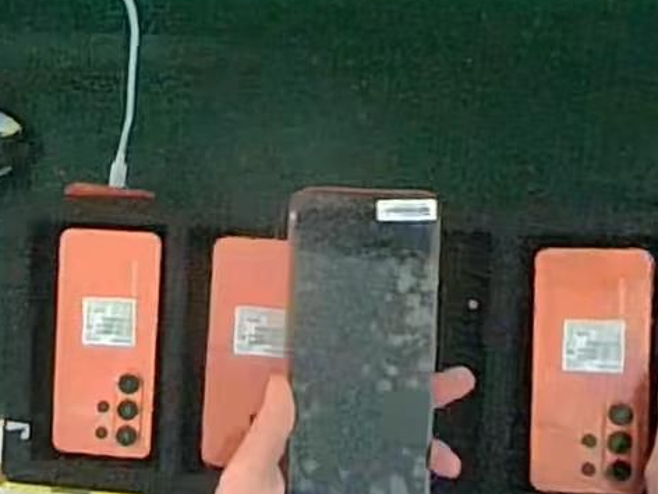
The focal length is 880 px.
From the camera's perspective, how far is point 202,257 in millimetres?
640

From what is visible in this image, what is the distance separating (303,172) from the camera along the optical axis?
650 mm

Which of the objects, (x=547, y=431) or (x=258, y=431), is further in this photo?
(x=547, y=431)

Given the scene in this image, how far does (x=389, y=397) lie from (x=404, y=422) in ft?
0.050

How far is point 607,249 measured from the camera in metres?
0.647

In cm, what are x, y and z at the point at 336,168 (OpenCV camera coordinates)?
(0.4, -5.6, 64.8)

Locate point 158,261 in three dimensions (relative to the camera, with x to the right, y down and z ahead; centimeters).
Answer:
(-12.5, 1.1, 64.0)

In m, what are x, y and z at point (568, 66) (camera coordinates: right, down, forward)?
(0.163, -0.124, 0.650)

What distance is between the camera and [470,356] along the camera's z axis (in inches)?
25.13

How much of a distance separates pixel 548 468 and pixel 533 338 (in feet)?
0.294

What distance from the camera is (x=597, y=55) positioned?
25.53 inches

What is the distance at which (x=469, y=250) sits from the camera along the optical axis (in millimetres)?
645

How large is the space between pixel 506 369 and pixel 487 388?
1.9 centimetres

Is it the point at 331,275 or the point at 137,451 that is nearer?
the point at 331,275

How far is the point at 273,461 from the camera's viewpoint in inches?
17.55

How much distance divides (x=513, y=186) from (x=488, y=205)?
2.2cm

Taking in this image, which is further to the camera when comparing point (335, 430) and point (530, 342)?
point (530, 342)

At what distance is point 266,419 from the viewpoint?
44.5 centimetres

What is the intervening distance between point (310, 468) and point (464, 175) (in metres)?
0.271

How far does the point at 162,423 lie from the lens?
0.646 m

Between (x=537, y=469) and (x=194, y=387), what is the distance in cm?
24.6
